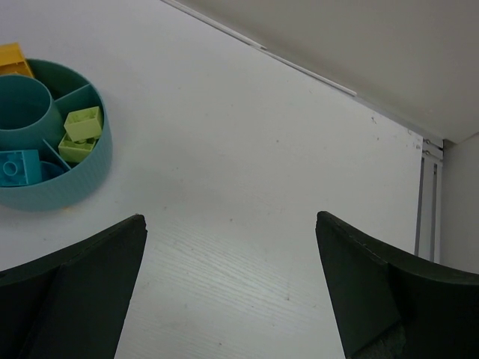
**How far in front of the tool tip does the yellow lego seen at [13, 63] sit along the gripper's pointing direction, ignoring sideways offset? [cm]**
19.4

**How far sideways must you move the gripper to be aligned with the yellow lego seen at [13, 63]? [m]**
left: 0.218

